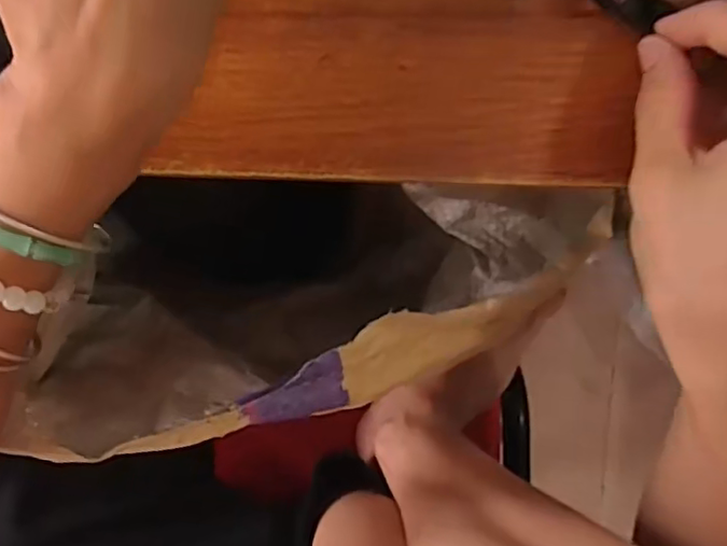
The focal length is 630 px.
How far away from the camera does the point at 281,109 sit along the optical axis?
245 mm

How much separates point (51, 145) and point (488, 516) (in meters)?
0.220

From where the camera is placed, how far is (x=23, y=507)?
34.8 cm

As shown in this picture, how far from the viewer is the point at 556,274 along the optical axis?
0.312 m

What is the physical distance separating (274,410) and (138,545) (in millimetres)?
151

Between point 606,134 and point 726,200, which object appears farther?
point 606,134

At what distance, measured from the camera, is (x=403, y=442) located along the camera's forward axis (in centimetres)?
39.1

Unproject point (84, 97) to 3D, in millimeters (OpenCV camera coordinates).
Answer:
(-83, -52, 172)

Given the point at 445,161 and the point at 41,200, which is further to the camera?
the point at 445,161

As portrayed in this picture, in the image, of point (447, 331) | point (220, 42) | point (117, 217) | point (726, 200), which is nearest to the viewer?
point (726, 200)

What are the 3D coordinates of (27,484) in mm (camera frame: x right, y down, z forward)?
(-199, 125, 351)

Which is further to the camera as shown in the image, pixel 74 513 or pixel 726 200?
pixel 74 513

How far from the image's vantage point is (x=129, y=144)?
0.187 metres

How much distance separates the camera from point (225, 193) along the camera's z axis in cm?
68.2

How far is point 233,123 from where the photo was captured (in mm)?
244

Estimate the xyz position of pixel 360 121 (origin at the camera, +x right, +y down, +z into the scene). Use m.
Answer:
(-0.003, -0.061, 0.248)

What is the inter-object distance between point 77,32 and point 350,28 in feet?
0.367

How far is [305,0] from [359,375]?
6.69 inches

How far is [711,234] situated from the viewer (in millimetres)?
210

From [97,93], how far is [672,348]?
0.682ft

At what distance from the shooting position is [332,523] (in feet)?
1.243

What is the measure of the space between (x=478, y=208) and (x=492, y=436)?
18.9cm

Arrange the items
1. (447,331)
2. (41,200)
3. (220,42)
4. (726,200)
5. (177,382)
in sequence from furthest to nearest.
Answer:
(177,382) → (447,331) → (220,42) → (726,200) → (41,200)
